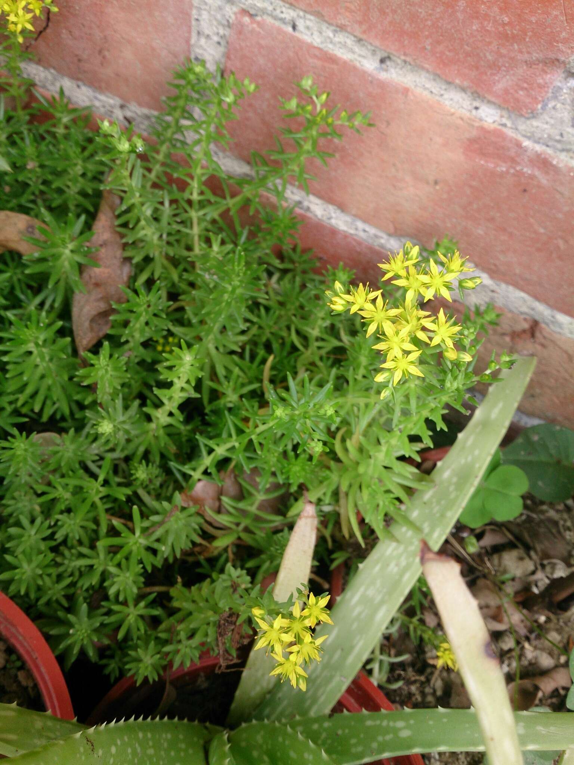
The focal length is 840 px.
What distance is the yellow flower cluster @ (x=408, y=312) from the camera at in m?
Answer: The depth is 0.291 m.
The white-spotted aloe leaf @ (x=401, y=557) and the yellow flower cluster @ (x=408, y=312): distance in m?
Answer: Estimated: 0.114 m.
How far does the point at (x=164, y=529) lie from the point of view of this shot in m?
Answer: I'd say 0.354 m.
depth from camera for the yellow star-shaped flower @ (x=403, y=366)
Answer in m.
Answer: Roughly 0.288 m from the viewpoint.
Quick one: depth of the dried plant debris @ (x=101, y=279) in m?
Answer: That's 0.385 m.
